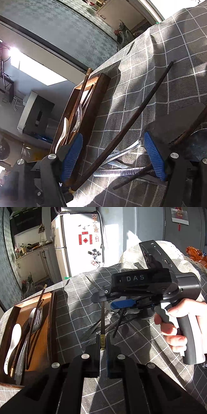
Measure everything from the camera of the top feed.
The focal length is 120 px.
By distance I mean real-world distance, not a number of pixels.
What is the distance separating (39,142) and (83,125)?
3.960ft

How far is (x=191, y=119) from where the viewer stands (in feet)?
0.307

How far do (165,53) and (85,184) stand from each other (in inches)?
10.89

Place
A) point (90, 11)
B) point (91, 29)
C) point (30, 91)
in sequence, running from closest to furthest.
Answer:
point (30, 91) < point (91, 29) < point (90, 11)

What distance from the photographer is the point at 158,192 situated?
0.274 ft

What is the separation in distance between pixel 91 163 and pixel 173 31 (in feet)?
0.967

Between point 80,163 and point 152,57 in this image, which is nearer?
point 152,57

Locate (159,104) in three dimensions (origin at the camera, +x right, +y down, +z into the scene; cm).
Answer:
(7.1, 0.1, 13.5)

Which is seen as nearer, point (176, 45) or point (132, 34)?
point (176, 45)

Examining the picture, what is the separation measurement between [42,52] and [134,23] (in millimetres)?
1652

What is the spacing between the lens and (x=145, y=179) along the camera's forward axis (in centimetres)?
10.4

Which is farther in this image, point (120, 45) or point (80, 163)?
point (120, 45)

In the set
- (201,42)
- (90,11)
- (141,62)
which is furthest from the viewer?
(90,11)

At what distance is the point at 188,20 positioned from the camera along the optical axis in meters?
0.132

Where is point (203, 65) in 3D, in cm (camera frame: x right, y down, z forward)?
(12.4, -4.8, 9.9)

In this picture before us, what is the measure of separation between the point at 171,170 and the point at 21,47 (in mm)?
878

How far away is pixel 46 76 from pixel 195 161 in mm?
855

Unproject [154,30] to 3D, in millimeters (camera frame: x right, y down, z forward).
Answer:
(106, -158, 197)

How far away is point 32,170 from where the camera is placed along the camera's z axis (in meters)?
0.064

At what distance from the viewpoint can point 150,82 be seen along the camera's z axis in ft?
0.526

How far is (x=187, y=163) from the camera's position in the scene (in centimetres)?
6.1

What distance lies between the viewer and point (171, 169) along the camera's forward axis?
59 millimetres

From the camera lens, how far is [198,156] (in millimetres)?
71
